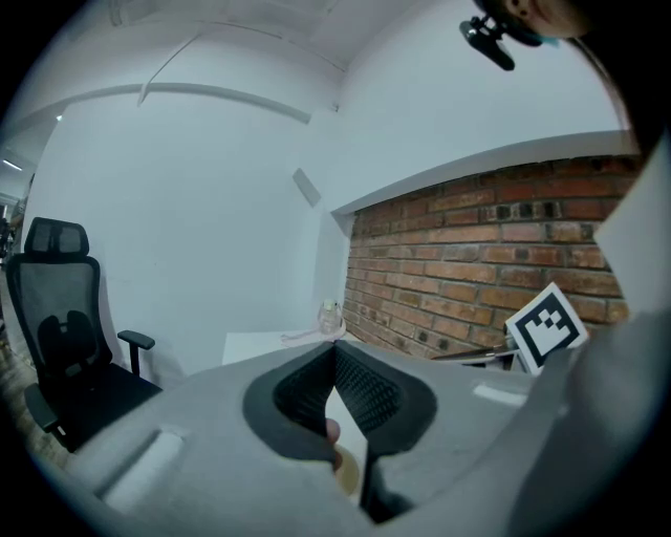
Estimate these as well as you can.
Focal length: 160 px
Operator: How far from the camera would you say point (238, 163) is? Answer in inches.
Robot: 28.3 in
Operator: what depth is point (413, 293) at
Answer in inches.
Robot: 21.5 in
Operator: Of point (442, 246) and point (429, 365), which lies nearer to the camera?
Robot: point (429, 365)
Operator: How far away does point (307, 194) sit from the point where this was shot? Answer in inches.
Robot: 36.1 in
